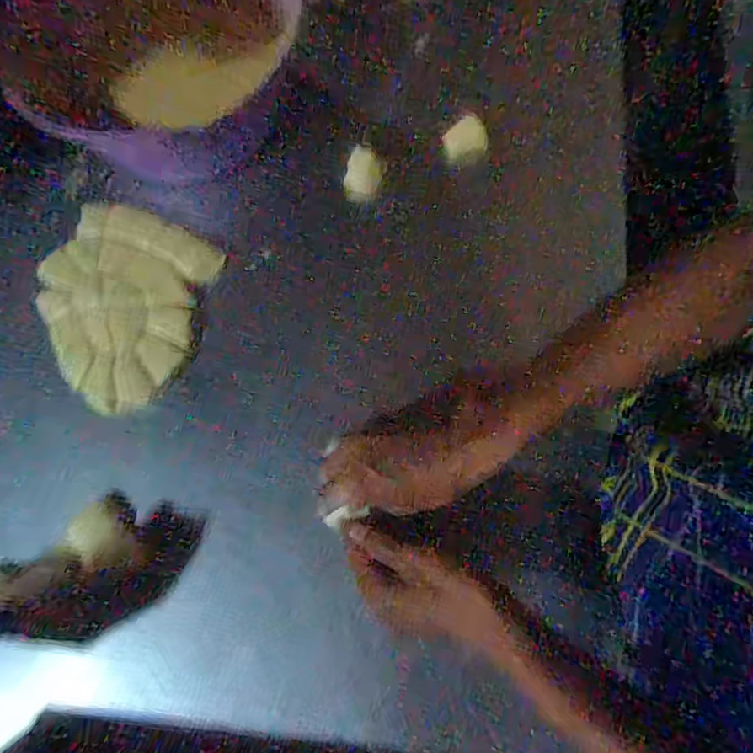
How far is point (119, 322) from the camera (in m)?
0.53
